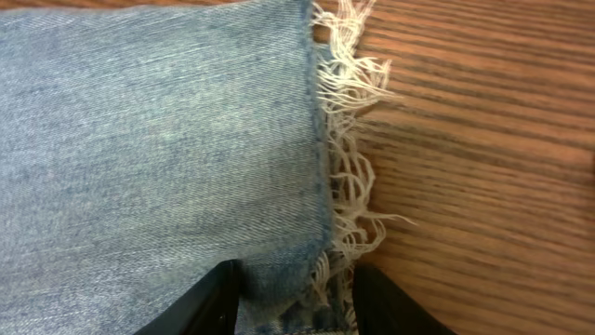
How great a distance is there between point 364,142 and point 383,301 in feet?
0.176

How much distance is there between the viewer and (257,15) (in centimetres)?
10.5

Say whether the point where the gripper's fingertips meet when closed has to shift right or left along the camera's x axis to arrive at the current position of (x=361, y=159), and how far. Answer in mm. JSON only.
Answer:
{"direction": "right", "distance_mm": 23}

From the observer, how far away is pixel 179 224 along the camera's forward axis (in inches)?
4.13

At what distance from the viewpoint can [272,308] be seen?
3.95 inches

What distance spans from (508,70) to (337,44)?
58mm

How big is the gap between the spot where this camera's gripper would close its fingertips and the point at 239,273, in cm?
2.0

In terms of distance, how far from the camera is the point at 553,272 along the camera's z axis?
3.79 inches

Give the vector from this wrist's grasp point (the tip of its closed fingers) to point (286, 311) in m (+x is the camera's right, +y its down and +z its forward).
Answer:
(-0.002, 0.013, 0.005)

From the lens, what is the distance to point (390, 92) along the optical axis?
104mm

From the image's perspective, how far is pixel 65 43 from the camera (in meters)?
0.115

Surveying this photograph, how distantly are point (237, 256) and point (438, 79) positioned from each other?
0.091 m

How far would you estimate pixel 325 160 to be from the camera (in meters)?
0.102

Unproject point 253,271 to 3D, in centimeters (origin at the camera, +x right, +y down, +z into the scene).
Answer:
(-1.4, 3.5, 10.1)

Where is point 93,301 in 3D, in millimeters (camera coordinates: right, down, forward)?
(-72, 48, 107)

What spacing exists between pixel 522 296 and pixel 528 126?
5.6cm

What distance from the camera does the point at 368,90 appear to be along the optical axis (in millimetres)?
104

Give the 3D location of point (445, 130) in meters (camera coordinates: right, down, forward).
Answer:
(0.051, -0.012, 0.101)

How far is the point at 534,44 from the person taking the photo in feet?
0.325

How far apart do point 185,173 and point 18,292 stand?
0.076m
